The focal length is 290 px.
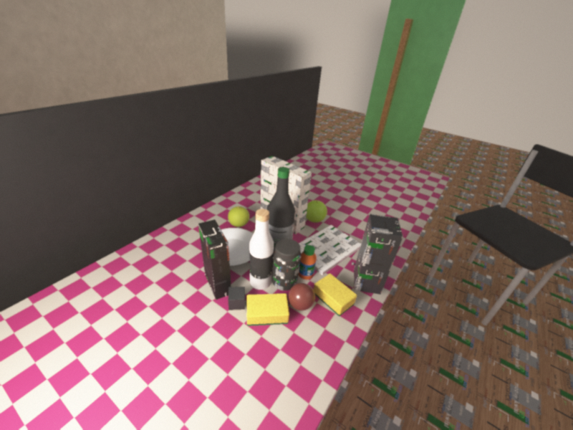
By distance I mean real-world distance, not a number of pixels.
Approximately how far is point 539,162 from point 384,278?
1.427m

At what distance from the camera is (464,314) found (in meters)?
1.632

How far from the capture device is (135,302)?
2.337 feet

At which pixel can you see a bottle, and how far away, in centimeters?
(307, 262), 77.5 centimeters

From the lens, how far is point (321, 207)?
3.288 ft

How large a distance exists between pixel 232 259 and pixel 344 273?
1.090ft

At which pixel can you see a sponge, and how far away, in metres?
(334, 294), 0.727 metres

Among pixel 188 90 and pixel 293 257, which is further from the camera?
pixel 188 90

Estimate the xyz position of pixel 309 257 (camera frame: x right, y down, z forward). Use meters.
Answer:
(0.063, 0.115, 0.773)

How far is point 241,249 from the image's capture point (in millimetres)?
894

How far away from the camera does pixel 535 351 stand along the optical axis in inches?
57.99

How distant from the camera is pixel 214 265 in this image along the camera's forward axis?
26.30 inches

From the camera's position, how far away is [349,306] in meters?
0.731

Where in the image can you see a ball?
[301,297]

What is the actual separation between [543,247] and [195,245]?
1.664 meters

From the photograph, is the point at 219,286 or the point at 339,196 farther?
the point at 339,196

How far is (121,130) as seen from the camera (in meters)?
0.828

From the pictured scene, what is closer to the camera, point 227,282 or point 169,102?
point 227,282

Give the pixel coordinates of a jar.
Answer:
[286, 264]

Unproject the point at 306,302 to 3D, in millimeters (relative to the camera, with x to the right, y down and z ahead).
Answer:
(47, 211, 690)

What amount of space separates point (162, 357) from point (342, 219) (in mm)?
718
